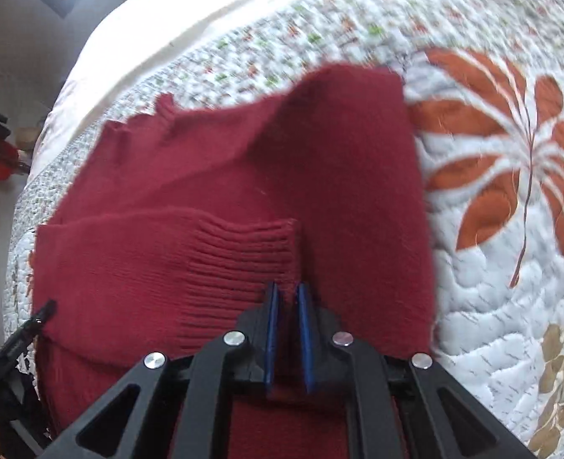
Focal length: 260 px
Query: What distance separates the surface at (311, 433) from the camera, in m? Tell me briefly.
Result: Close to 0.10 m.
Query: What distance separates the surface at (137, 389) from the camera, in m? Tell me briefly.
Result: Close to 0.05 m.
Query: What distance separates the surface at (431, 140) from the camera, in m? Tell me briefly.
Result: Close to 0.11 m.
Query: What distance separates the surface at (173, 85) from the camera, in m? Tell me briefly.
Result: Close to 0.25 m.
Query: What distance separates the surface at (277, 62) from the camera, in m? Tell me briefly.
Result: Close to 0.20 m.
Query: What distance separates the surface at (210, 226) from the camera, in m? Tell me briefly.
Result: Close to 0.15 m.
Query: Does the surface at (208, 116) fall at a range of less than 0.1 m from the camera? Yes or no?
Result: No
Query: If I drew a straight line from the surface at (277, 62) to the surface at (311, 433), how long would it be, in m? Tell me briefly.
Result: Looks like 0.27 m.
